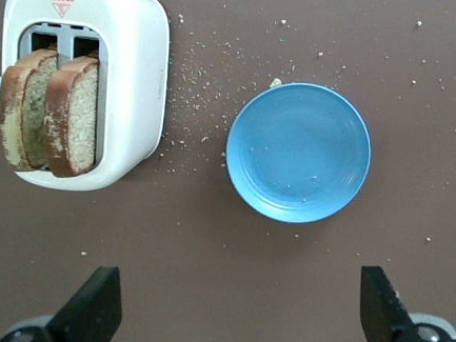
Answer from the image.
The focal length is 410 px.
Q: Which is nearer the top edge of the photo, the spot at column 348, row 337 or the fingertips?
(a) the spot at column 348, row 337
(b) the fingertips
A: b
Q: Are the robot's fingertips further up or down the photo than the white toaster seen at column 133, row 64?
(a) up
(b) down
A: b
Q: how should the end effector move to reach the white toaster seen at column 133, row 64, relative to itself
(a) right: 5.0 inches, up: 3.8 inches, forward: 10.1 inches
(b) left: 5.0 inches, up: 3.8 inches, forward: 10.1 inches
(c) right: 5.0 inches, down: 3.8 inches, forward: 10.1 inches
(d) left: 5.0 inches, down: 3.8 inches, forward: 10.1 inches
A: b
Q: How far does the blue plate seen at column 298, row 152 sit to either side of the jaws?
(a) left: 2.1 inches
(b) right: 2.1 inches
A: b
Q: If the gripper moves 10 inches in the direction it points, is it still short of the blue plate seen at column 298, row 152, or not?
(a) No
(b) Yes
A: b
